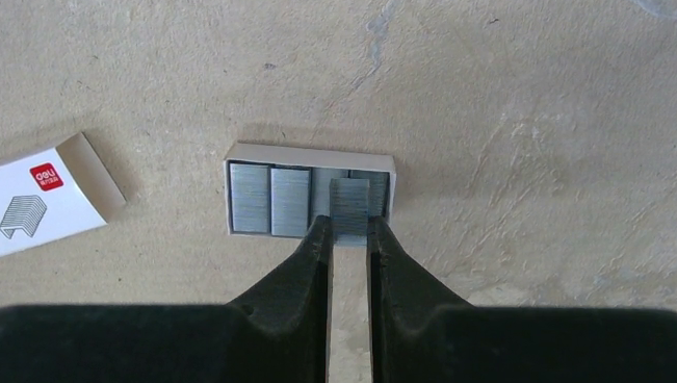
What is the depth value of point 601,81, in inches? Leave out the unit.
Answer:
5.5
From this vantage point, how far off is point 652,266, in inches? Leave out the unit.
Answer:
6.8
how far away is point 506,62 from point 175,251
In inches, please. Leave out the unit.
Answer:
5.5
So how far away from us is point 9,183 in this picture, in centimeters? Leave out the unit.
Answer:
15.0
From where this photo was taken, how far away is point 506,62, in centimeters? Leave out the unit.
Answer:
13.8
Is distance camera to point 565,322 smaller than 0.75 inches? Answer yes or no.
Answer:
no
